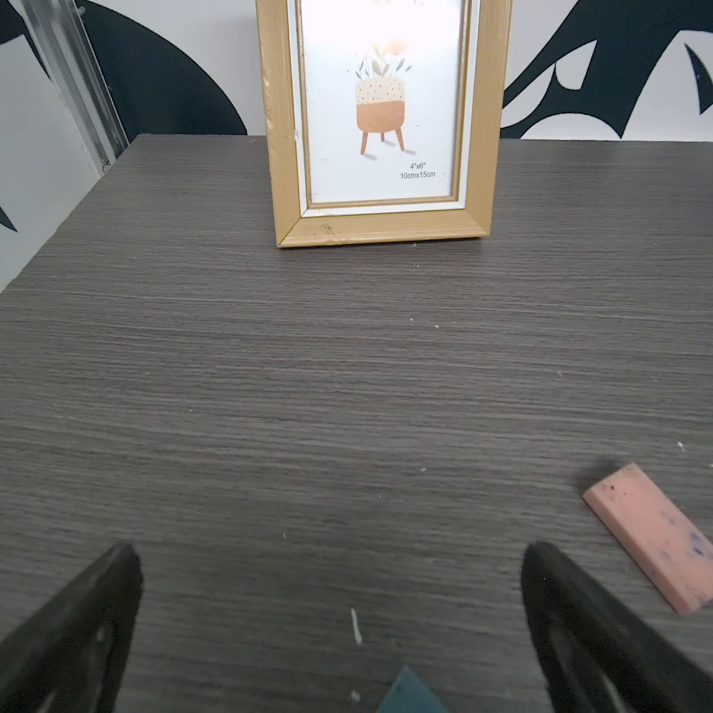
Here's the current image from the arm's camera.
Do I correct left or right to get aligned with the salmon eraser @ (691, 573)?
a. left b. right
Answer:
b
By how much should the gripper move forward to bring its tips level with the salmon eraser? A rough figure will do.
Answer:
0.03 metres
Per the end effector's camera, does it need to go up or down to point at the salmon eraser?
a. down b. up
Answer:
a
